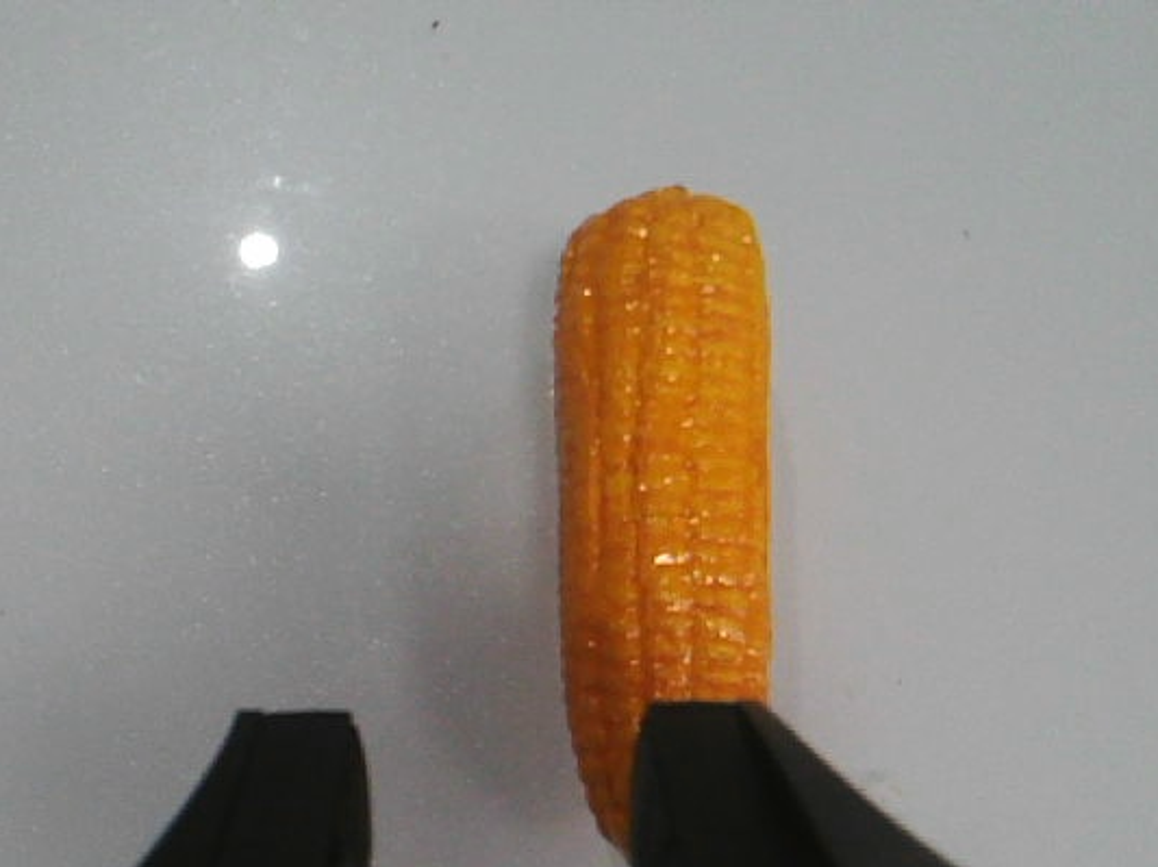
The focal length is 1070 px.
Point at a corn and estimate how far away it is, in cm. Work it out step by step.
Position in the image: (661, 292)
Endpoints: (562, 518), (768, 517)
Span in pixels = √((768 - 562)² + (518 - 517)²) = 206 px
True span ≈ 3.9 cm
Distance from the camera = focal length · true span / span in pixels = 1070 · 3.9 / 206 = 20.3 cm
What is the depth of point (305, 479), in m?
0.24
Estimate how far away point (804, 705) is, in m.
0.23
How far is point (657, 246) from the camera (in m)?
0.21
